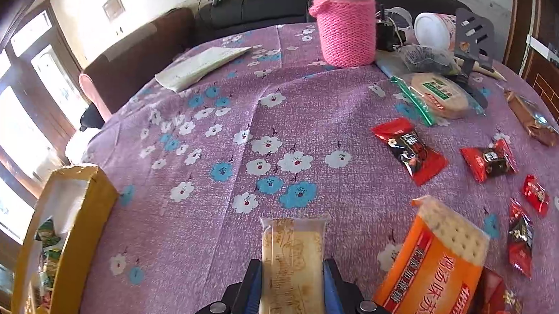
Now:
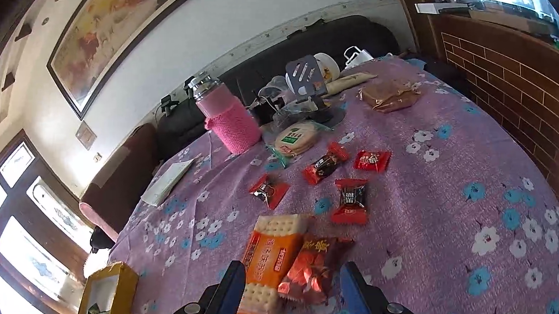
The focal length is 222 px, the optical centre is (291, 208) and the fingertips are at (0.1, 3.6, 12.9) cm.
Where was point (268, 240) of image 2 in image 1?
[444, 256]
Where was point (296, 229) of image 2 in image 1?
[482, 259]
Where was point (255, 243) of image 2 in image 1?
[423, 250]
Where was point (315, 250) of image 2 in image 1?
[515, 312]
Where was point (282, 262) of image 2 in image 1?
[462, 312]
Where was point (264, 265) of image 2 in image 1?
[435, 306]
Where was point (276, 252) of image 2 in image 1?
[456, 288]
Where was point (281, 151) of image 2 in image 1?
[424, 99]
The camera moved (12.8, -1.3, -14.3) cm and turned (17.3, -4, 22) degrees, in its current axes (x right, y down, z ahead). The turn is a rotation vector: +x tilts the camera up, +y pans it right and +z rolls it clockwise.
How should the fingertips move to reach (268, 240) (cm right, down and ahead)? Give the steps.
In image 1: (444, 256)
Lens distortion: too large to triangulate
Depth ≈ 22.9 cm
Right of the camera = (x − centre x) × depth ÷ focal length = (268 − 291) × 22.9 ÷ 222 = -2.4 cm
Down from the camera = (y − centre y) × depth ÷ focal length = (240 − 208) × 22.9 ÷ 222 = 3.3 cm
From the fingertips = (right, down, depth) − fingertips = (-2.4, 3.3, 22.9) − (0.1, 3.6, 12.9) = (-2.5, -0.3, 10.0) cm
Between the fingers? no
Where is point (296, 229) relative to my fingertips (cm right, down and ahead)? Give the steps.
In image 1: (482, 259)
Lens distortion: too large to triangulate
Depth ≈ 22.3 cm
Right of the camera = (x − centre x) × depth ÷ focal length = (296 − 291) × 22.3 ÷ 222 = 0.5 cm
Down from the camera = (y − centre y) × depth ÷ focal length = (229 − 208) × 22.3 ÷ 222 = 2.1 cm
From the fingertips = (right, down, depth) − fingertips = (0.5, 2.1, 22.3) − (0.1, 3.6, 12.9) = (0.4, -1.5, 9.4) cm
Between the fingers? no
